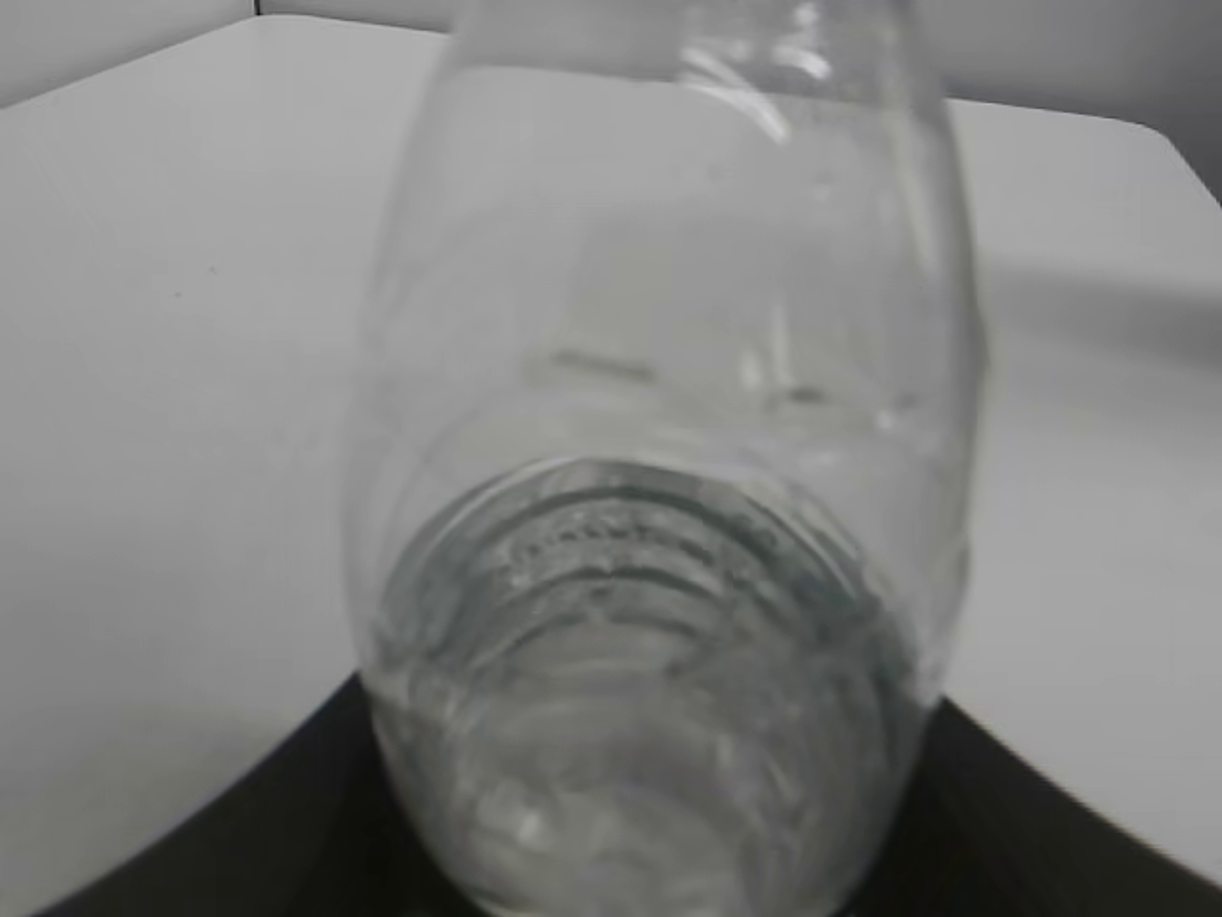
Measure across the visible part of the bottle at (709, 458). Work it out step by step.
Actual size ≈ 17.5 cm
Edge pixels: (348, 458), (970, 458)
Size in pixels = 970 - 348 = 622 px
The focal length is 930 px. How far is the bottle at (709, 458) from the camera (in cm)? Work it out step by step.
Depth = focal length · actual size / size in pixels = 930 · 17.5 / 622 = 26.2 cm
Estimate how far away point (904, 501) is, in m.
0.253
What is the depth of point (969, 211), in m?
0.418
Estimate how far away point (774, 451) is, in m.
0.265
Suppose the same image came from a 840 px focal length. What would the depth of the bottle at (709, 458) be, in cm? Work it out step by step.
Depth = focal length · actual size / size in pixels = 840 · 17.5 / 622 = 23.6 cm
